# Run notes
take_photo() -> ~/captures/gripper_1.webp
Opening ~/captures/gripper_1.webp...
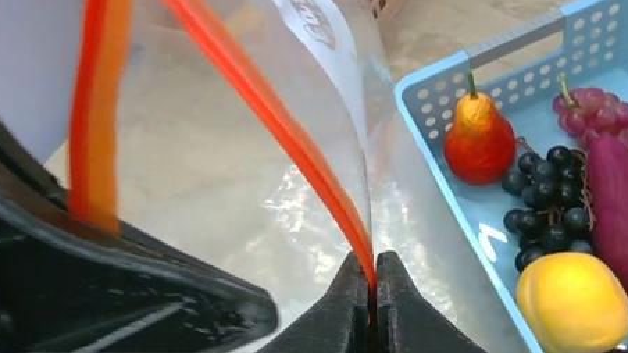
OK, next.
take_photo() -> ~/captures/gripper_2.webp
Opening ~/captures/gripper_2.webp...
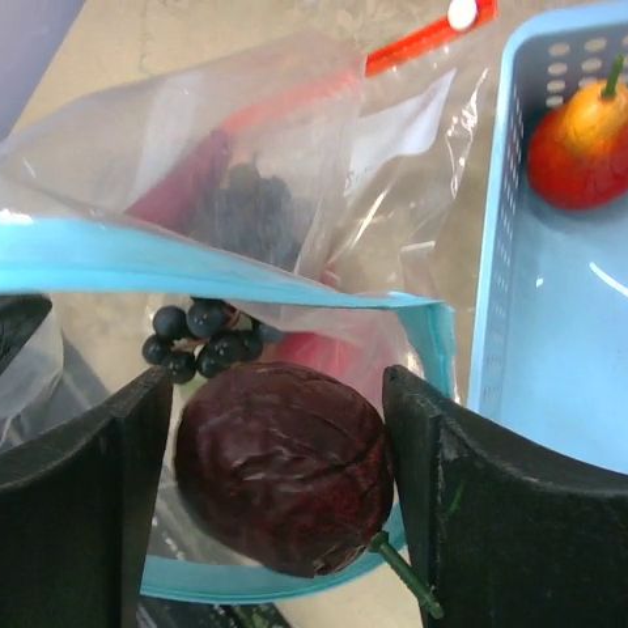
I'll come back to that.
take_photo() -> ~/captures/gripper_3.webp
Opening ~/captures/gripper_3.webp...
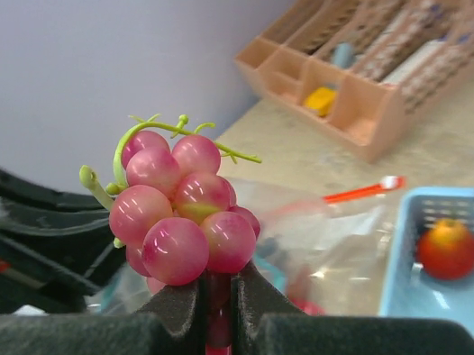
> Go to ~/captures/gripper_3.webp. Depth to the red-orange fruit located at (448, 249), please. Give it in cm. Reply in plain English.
Looking through the camera, the red-orange fruit located at (448, 249) is about 34.6 centimetres away.
